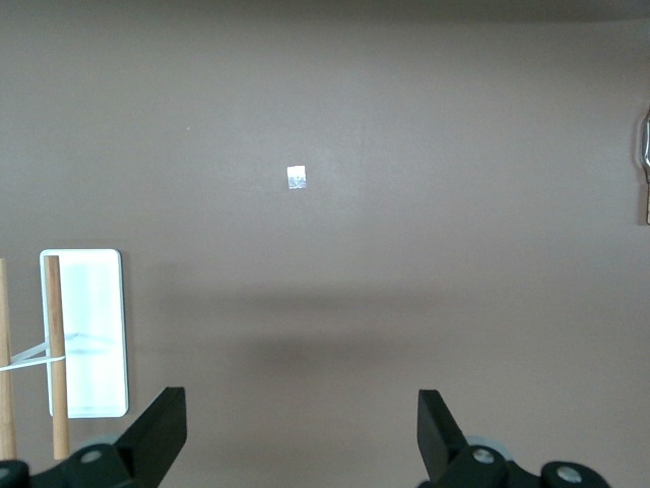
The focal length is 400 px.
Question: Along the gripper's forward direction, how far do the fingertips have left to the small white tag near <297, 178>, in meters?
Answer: 0.401 m forward.

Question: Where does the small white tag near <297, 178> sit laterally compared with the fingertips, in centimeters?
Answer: 3.4 cm left.

